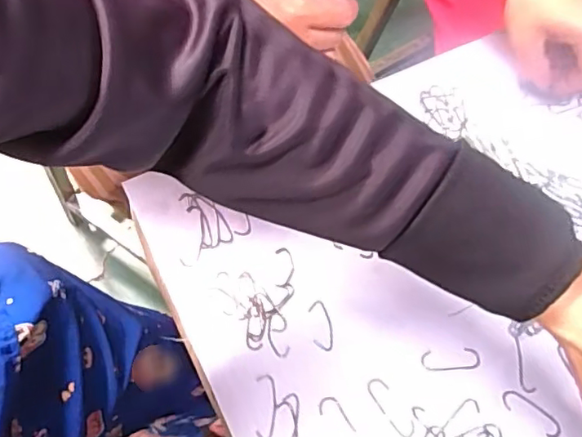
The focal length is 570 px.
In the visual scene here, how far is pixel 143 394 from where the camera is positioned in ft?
1.827

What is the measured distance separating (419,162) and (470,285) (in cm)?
6.3

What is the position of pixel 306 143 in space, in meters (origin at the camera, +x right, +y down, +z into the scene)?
(0.007, -0.033, 0.248)

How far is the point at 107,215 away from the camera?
1169 millimetres

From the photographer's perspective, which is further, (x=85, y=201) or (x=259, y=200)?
(x=85, y=201)

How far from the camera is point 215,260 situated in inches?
16.98

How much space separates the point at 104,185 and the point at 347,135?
0.345m

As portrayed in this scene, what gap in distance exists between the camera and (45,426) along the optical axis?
0.473m

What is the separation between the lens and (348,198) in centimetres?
26.0

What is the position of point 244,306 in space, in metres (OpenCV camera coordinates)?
(-0.035, 0.065, 0.421)

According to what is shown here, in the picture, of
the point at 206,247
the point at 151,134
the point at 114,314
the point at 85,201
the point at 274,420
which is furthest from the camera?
the point at 85,201

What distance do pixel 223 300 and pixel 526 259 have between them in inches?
9.09

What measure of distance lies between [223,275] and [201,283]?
17 millimetres

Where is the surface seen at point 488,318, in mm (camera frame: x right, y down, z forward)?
(147, 74, 441)

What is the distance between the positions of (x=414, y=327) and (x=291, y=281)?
9.6 cm

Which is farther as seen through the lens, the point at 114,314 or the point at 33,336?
the point at 114,314

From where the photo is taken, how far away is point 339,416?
40.2 centimetres

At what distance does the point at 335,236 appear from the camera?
278 millimetres

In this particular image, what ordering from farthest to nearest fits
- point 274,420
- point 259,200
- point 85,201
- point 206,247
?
point 85,201 → point 206,247 → point 274,420 → point 259,200

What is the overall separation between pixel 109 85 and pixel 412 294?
0.310 meters

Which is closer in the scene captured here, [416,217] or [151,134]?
[151,134]

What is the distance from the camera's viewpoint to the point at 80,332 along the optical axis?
1.631 ft

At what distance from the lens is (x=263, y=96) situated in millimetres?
242
